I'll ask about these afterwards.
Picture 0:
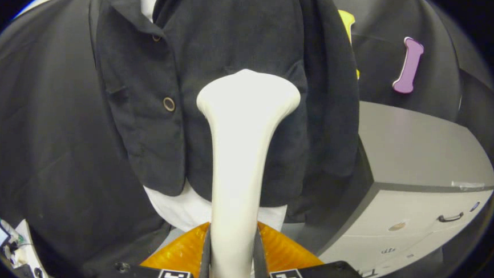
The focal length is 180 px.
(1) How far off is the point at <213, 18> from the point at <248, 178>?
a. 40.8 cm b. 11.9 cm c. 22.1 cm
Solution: c
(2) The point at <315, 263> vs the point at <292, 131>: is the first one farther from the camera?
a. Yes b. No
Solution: b
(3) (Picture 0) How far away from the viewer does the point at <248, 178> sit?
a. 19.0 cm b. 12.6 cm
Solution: b
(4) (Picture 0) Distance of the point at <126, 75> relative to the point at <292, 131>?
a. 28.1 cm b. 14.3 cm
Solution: a
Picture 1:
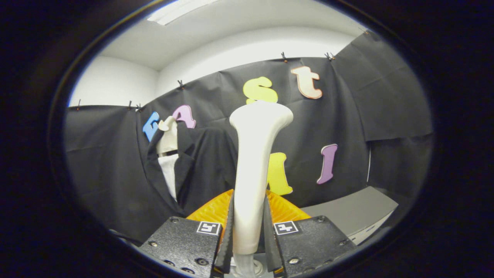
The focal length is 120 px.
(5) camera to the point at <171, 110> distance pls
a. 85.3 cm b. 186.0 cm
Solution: a
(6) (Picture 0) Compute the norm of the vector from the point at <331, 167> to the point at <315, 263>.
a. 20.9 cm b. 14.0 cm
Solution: a
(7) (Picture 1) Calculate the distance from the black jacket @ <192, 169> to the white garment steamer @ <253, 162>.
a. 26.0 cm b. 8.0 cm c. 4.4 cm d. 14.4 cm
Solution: a
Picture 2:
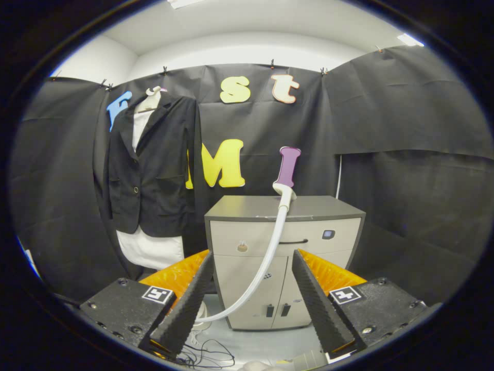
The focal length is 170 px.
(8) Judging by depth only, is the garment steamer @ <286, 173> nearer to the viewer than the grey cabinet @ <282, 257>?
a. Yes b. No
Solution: b
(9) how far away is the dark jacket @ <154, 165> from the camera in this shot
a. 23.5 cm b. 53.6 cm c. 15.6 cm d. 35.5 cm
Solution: b
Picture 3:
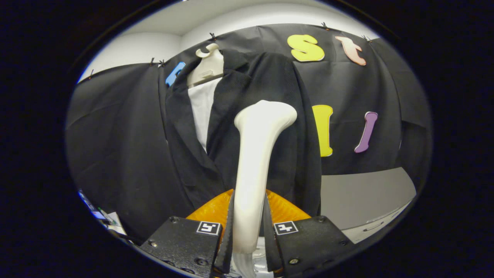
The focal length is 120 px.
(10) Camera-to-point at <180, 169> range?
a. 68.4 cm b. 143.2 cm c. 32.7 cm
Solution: c
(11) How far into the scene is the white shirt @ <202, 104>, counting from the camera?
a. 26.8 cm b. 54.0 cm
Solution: a
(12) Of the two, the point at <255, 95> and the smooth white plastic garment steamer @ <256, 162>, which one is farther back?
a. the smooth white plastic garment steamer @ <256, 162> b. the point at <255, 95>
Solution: b
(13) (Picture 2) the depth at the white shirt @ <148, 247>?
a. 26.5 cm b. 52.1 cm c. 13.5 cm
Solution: b
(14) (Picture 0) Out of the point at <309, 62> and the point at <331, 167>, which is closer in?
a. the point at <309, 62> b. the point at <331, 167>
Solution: a
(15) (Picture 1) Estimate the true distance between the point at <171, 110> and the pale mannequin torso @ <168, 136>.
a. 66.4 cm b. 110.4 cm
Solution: a
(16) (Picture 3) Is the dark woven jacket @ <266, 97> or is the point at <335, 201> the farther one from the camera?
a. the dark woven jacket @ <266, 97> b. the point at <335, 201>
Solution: b
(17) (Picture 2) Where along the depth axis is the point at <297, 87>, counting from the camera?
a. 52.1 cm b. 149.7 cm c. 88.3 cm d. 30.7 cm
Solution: c
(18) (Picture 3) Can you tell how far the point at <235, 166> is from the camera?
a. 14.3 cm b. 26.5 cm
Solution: b
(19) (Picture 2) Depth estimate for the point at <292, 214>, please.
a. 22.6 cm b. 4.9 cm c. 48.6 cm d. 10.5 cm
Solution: c
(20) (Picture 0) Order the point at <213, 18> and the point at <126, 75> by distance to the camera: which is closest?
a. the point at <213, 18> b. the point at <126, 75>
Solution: a
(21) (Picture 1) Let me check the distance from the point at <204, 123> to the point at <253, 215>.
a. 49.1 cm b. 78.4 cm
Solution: b
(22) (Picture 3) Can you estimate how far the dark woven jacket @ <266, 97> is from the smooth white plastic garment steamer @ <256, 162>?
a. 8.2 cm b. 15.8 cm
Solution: b
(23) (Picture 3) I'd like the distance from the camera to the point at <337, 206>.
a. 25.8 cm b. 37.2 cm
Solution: a
